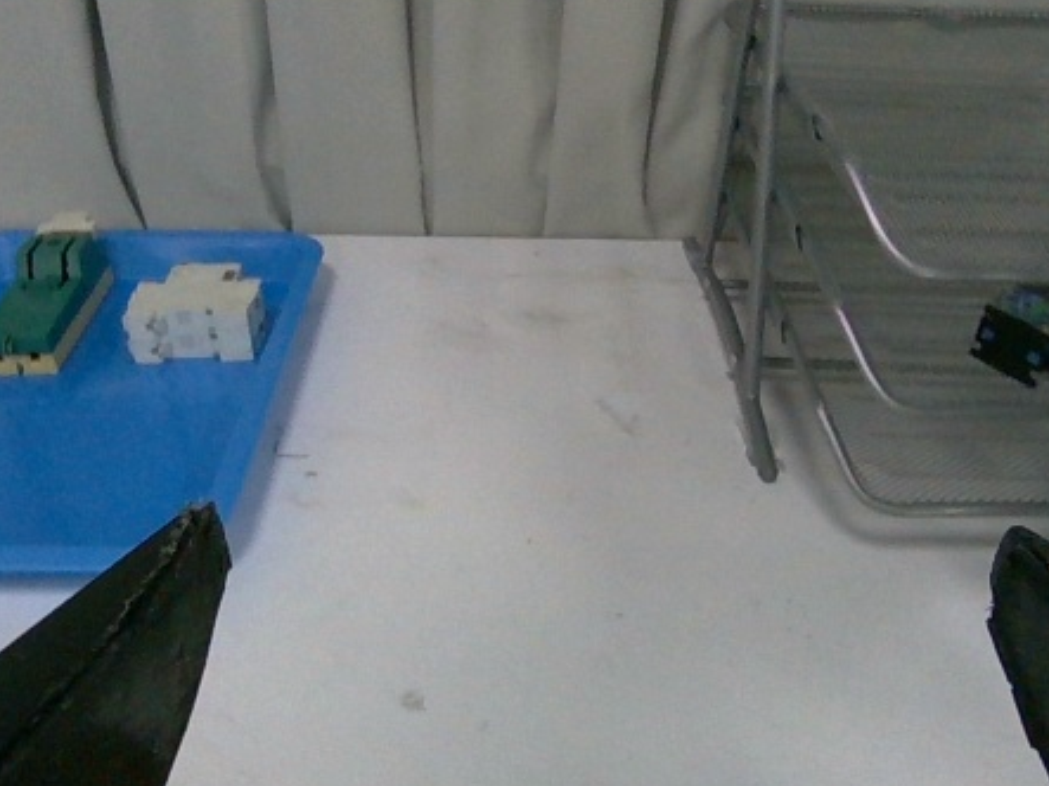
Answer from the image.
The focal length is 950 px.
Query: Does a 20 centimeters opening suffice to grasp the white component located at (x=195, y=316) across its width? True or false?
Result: true
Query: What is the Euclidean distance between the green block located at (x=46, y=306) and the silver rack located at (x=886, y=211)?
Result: 48.8 centimeters
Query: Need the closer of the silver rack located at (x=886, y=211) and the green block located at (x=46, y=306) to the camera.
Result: the silver rack
